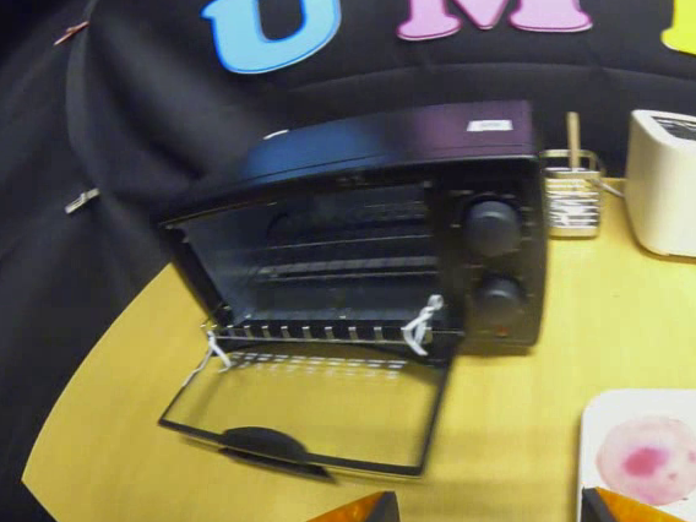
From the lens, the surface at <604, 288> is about 35.2 cm away.
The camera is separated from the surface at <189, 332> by 52.5 cm.
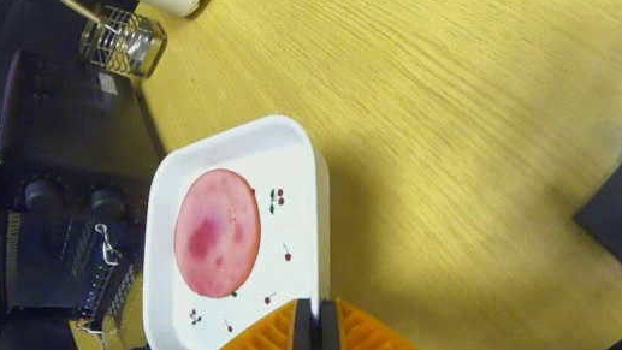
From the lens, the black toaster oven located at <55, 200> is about 30.7 cm away.
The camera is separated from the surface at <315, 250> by 15.2 cm.
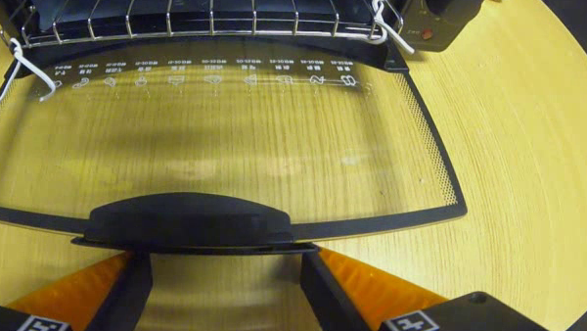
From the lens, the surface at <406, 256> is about 17.4 cm away.
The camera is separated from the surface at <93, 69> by 18.7 cm.
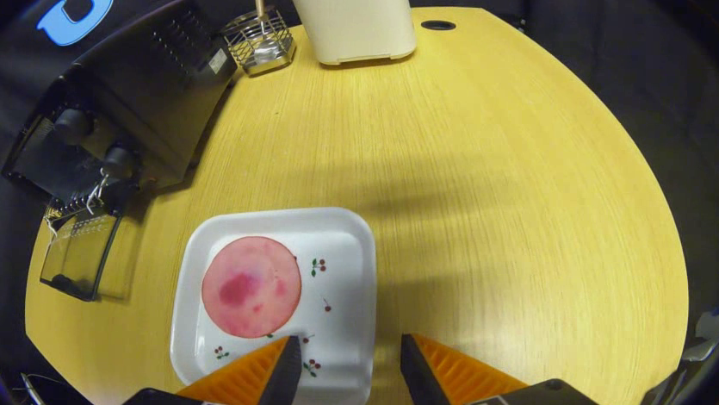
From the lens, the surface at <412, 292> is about 16.4 cm away.
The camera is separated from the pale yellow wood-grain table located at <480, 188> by 19.4 cm.
